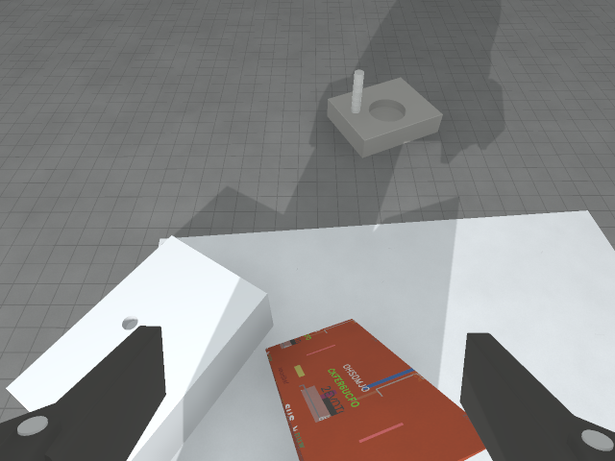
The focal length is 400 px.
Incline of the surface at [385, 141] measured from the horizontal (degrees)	90 deg
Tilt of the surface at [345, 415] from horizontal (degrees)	47 deg
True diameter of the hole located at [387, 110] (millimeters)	34 millimetres
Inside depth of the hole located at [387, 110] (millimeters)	8 millimetres
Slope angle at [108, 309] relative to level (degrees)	0 deg
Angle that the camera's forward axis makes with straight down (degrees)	38 deg
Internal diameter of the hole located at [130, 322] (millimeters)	8 millimetres
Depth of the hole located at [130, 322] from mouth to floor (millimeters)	6 millimetres
